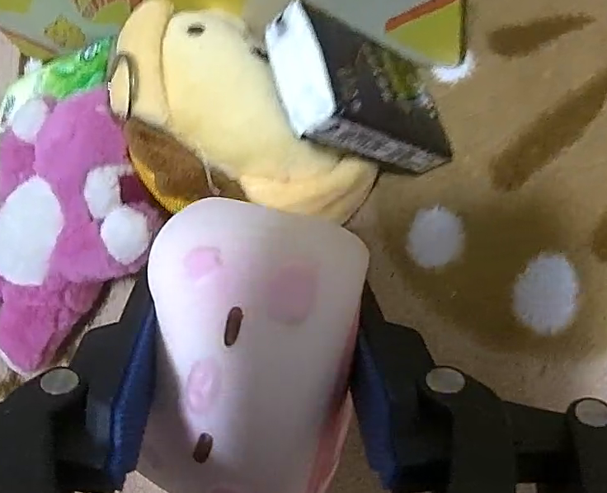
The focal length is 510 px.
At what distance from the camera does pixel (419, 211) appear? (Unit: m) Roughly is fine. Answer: Roughly 0.18 metres from the viewpoint.
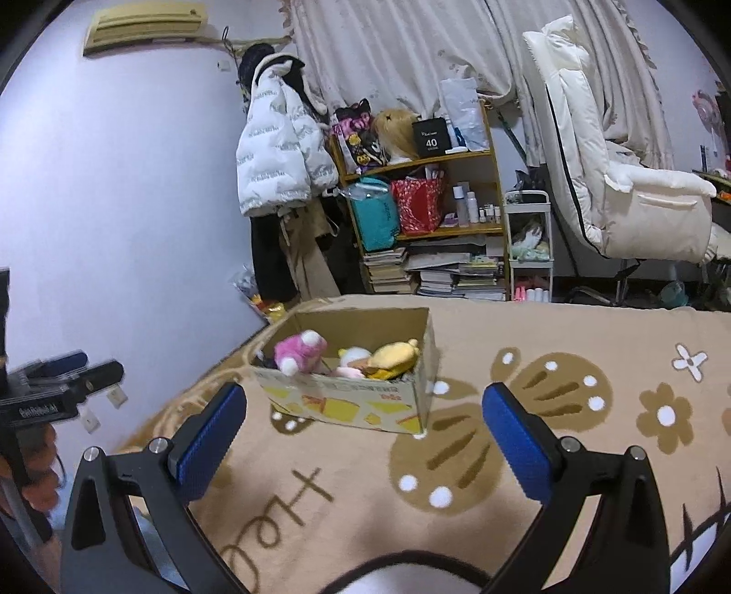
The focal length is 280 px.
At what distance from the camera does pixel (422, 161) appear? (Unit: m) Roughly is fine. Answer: Roughly 1.04 metres from the viewpoint.
